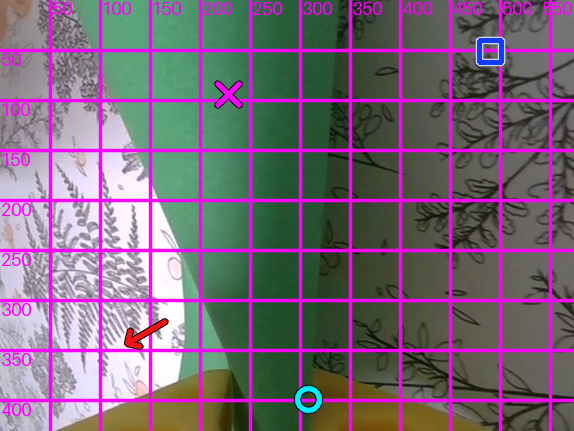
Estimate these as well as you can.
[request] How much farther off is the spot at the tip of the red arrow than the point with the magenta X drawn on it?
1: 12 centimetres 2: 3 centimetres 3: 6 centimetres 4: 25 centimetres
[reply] 1
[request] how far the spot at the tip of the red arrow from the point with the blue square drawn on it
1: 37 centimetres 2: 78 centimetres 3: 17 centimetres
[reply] 3
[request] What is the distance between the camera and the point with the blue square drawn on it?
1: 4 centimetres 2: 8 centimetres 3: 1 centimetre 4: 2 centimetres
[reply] 2
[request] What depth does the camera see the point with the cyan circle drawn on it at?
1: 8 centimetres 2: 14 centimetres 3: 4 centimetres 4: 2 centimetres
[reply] 1
